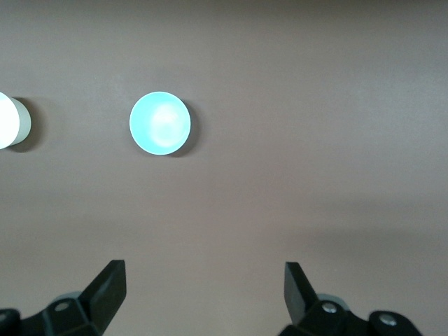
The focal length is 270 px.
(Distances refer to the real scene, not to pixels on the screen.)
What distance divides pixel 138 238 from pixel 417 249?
0.58 meters

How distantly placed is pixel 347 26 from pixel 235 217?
43.5cm

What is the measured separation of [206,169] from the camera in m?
0.57

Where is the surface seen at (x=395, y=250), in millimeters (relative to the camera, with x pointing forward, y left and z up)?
(553, -350, -169)

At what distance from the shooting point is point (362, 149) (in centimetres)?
53.7

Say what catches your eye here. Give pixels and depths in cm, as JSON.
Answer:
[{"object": "blue bowl", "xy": [160, 123], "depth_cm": 55.8}, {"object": "white bowl", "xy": [8, 120], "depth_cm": 54.2}]

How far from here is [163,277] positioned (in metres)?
0.60

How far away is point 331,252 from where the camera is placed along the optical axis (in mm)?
563

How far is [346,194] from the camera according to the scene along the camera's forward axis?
549 millimetres

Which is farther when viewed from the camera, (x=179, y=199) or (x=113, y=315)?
(x=179, y=199)

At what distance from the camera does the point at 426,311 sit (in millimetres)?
561

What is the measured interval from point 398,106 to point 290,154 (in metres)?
0.23

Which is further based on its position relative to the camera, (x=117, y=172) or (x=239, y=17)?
(x=117, y=172)

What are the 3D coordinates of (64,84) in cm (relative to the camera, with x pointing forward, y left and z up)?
(56.9, 34.3, 18.0)

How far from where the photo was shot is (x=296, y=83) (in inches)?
20.98

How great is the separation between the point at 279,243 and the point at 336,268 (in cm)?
13.0

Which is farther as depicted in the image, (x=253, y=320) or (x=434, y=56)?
(x=253, y=320)

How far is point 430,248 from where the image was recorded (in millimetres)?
547
